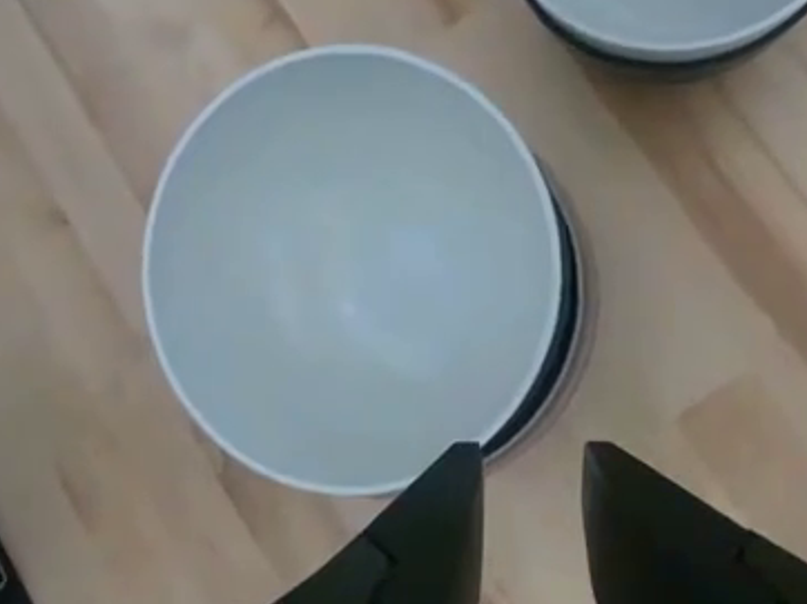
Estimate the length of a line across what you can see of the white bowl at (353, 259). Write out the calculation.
Real size: about 14.5 cm
Opposite edges: (165, 374), (533, 160)
Apparent size = sqrt((533 - 165)^2 + (374 - 160)^2) = 426 px
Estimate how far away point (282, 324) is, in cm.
27.9
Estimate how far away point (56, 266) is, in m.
0.445
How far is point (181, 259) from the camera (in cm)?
25.8
